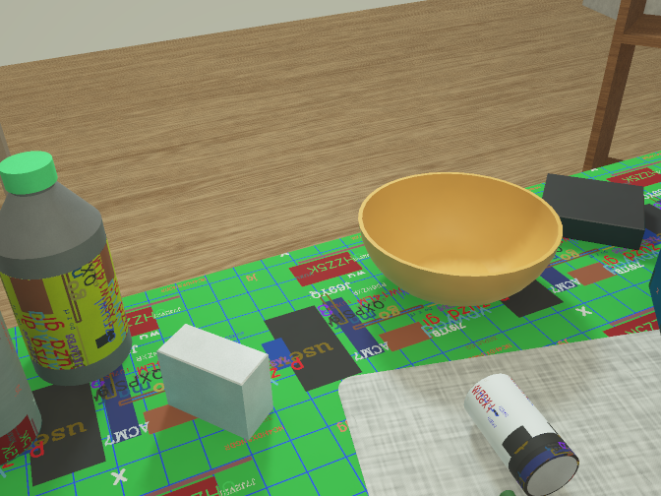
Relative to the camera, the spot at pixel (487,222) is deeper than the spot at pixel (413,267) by 10.8 cm.
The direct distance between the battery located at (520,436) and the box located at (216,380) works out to 16.8 cm.
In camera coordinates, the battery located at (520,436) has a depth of 34.4 cm.
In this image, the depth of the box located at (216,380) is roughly 36.3 cm.
